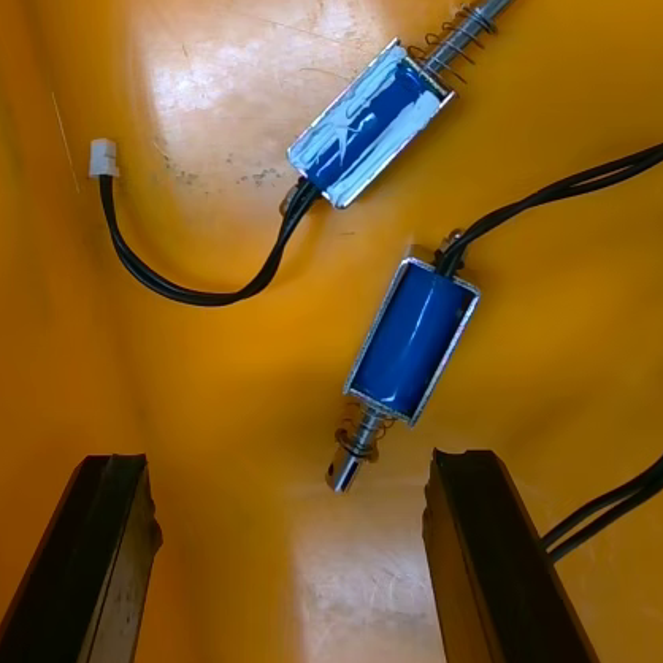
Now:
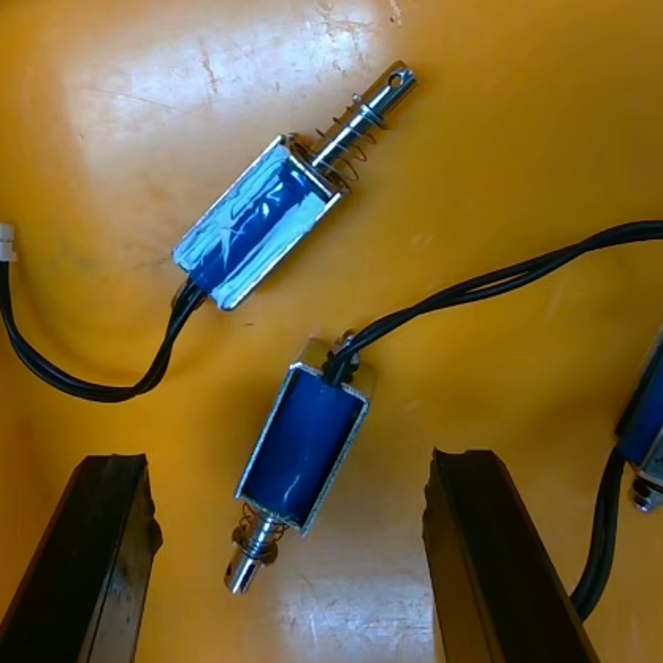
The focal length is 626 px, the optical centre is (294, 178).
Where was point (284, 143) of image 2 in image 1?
[400, 44]
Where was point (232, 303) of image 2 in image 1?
[345, 202]
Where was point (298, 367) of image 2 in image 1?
[411, 262]
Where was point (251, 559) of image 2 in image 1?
[354, 456]
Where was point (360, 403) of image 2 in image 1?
[471, 296]
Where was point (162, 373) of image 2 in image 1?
[271, 276]
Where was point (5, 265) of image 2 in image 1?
[109, 179]
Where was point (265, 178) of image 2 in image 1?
[381, 78]
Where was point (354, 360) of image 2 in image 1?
[463, 256]
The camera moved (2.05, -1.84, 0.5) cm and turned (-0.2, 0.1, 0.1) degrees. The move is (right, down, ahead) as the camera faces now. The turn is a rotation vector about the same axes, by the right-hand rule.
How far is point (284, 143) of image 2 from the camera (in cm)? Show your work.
In image 1: (400, 44)
Lens distortion: small
With the camera's turn undone = (400, 44) rotated by (0.2, -0.1, -0.1) degrees = (399, 42)
Disparity in x = 399 - 284 = 115 px
Pixels from centre = 399 - 294 = 105 px
Depth = (focal length * move right - pixels from centre * move ahead) / disparity = (626 * 2.05 - 105 * 0.5) / 115 = (1283.3 - 52.5) / 115 = 1230.8 / 115 = 10.7 cm
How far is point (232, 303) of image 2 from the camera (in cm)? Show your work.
In image 1: (345, 202)
Lens distortion: small
With the camera's turn undone = (345, 202) rotated by (0.2, -0.1, -0.1) degrees = (344, 200)
Disparity in x = 344 - 232 = 112 px
Pixels from centre = 344 - 294 = 50 px
Depth = (focal length * move right - pixels from centre * move ahead) / disparity = (626 * 2.05 - 50 * 0.5) / 112 = (1283.3 - 25) / 112 = 1258.3 / 112 = 11.2 cm
